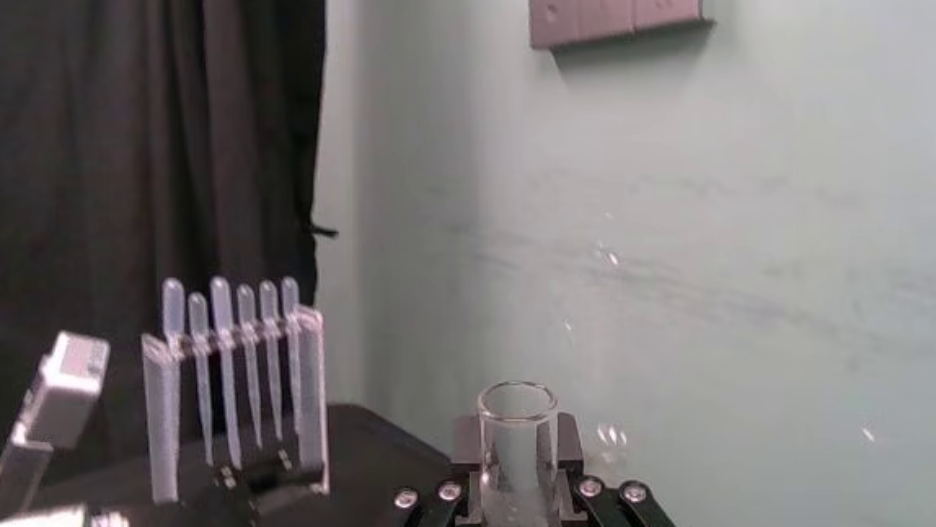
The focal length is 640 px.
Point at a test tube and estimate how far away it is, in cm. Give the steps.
Pixel: (514, 410)
Edge pixels: (481, 474), (556, 472)
Size in the image = √((556 - 481)² + (474 - 472)²) = 75 px
Physical size ≈ 1.7 cm
Depth = focal length · physical size / size in the image = 640 · 1.7 / 75 = 14.5 cm
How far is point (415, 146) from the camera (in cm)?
123.3
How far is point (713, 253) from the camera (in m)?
0.77
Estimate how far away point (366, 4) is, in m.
1.33
